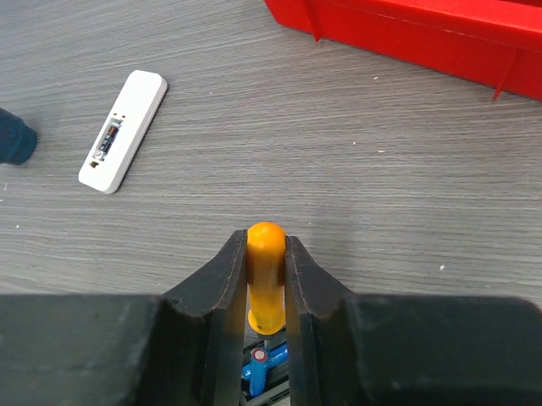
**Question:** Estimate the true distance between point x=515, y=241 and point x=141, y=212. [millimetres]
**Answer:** 293 mm

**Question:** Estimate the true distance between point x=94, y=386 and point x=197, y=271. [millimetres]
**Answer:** 71 mm

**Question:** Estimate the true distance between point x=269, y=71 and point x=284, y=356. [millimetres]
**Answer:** 239 mm

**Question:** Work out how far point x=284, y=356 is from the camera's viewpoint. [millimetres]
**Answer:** 221 mm

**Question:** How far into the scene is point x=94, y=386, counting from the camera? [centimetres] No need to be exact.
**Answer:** 3 cm

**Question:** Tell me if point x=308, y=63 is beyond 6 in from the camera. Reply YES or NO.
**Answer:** YES

